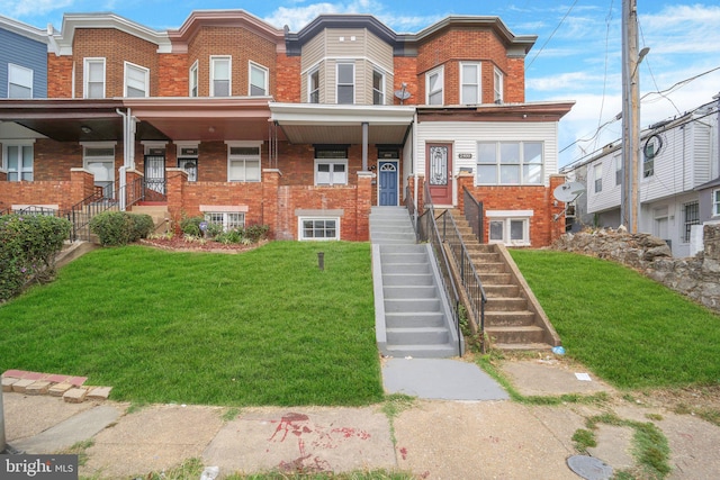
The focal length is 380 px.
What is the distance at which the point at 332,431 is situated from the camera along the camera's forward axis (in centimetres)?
366

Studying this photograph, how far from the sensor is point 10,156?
15773mm

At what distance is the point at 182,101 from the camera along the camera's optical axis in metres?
12.9

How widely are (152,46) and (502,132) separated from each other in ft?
49.5

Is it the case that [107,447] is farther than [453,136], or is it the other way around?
[453,136]

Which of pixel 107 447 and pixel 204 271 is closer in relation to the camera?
pixel 107 447

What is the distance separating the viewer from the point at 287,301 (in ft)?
22.1

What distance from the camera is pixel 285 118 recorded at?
13.0 metres

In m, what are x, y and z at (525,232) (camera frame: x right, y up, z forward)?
(5.95, 0.28, 13.45)

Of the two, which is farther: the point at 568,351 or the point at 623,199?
the point at 623,199

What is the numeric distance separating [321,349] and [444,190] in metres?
9.99

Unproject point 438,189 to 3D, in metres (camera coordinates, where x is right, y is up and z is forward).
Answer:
(2.90, 1.88, 13.91)

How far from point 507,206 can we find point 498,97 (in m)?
5.55

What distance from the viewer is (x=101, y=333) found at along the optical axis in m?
5.76

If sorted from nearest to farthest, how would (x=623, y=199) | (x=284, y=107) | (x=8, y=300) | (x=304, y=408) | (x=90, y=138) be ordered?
1. (x=304, y=408)
2. (x=8, y=300)
3. (x=623, y=199)
4. (x=284, y=107)
5. (x=90, y=138)

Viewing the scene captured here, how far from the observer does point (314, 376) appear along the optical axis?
15.5ft

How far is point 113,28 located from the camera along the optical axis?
15.4 m

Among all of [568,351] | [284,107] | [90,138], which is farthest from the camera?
[90,138]

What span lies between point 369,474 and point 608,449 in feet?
7.57

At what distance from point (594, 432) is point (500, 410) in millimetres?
905

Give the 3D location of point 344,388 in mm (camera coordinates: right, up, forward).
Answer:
(-180, -1765, 4461)

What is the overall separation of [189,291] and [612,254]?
413 inches

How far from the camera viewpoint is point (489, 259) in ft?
28.1
